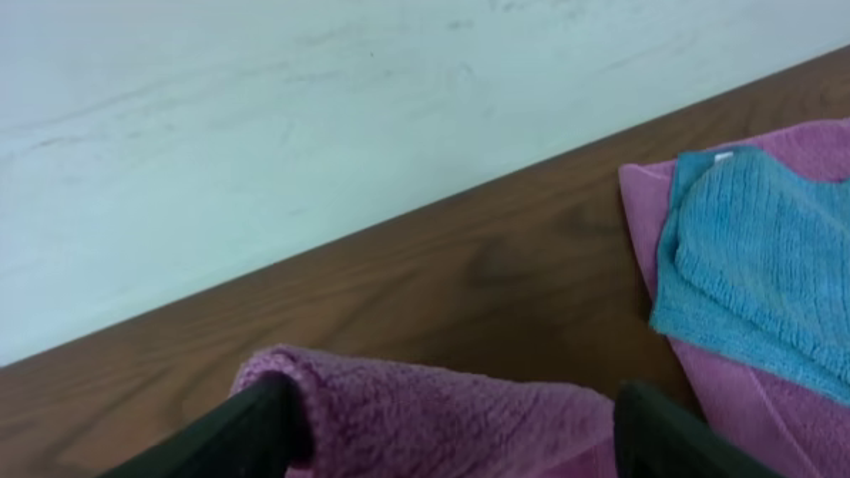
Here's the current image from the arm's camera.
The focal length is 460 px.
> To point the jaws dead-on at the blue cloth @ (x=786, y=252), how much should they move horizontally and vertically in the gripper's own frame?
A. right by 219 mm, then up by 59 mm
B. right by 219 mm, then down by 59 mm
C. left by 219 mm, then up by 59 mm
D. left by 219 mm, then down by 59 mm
B. right by 219 mm, then down by 59 mm
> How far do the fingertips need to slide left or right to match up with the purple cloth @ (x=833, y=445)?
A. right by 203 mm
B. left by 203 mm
A. right by 203 mm
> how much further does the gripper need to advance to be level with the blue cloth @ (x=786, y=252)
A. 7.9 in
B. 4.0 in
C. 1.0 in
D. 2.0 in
A. 7.9 in
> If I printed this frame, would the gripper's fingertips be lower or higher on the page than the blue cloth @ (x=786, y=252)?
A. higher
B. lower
B. lower
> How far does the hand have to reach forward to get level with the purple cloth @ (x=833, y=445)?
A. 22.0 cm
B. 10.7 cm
B. 10.7 cm
